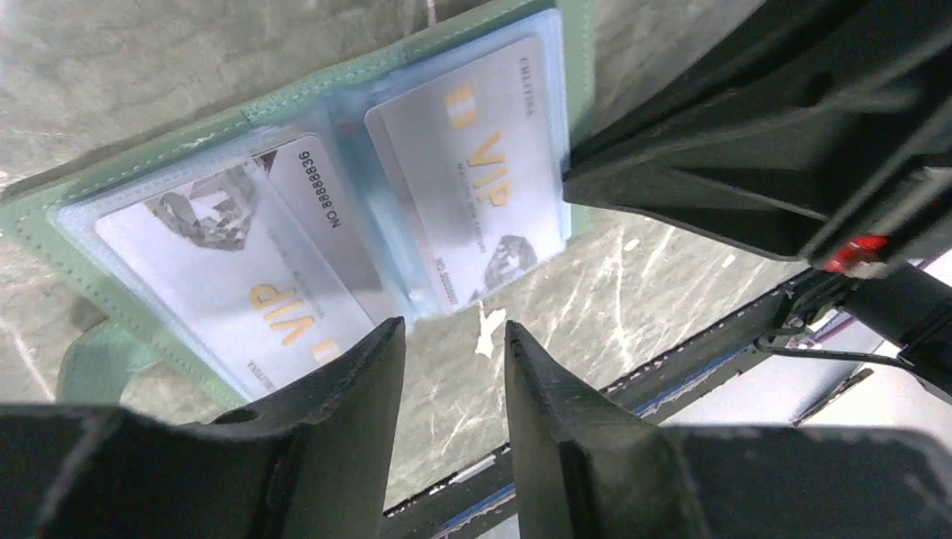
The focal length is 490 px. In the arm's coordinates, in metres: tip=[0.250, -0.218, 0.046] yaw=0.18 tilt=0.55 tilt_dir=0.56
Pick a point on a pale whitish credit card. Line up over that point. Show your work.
Pale whitish credit card: pixel (460, 134)
Going straight down, the gripper lands at: (415, 274)
Error right in the image ≈ 0.016 m
Error up in the image ≈ 0.050 m
Image right, in the arm's axes = (cos(yaw), sin(yaw)) = (cos(0.18), sin(0.18)) = (0.984, 0.179)
Image up, in the arm's axes = (-sin(yaw), cos(yaw)) = (-0.179, 0.984)
Move = error right * image right + error up * image up = 0.016 * (0.984, 0.179) + 0.050 * (-0.179, 0.984) = (0.007, 0.052) m
Goal = tip + move = (0.250, -0.218) + (0.007, 0.052) = (0.257, -0.166) m
Distance to move = sqrt(0.007^2 + 0.052^2) = 0.052 m
Lined up to begin with (within 0.02 m)? 0.052 >= 0.02, so no
